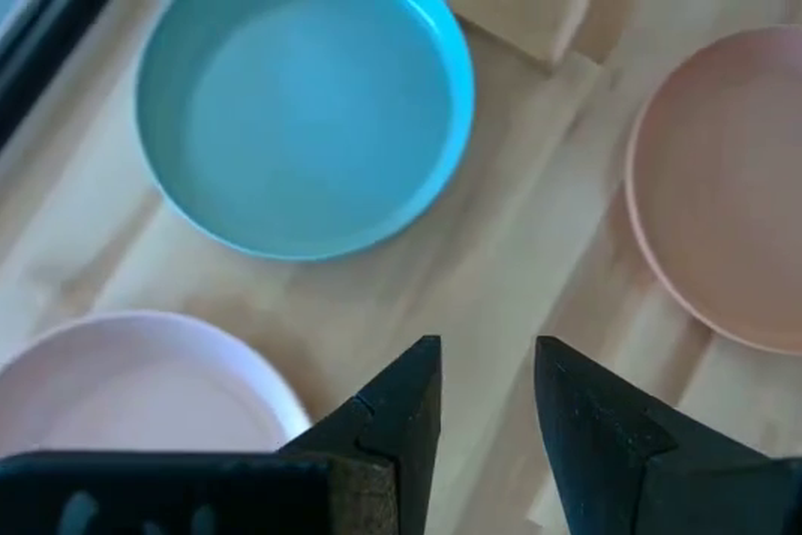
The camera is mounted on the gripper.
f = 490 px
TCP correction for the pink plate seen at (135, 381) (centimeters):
18.6 left, 9.3 down
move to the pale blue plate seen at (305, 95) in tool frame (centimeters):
9.6 left, 5.7 up, 20.7 forward
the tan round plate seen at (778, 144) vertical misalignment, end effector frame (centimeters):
3.0 up
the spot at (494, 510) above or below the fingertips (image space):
below
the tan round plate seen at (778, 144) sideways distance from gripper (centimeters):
18.6 right
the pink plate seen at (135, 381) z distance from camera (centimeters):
26.8
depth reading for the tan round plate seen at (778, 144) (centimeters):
28.8
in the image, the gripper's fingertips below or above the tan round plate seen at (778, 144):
below
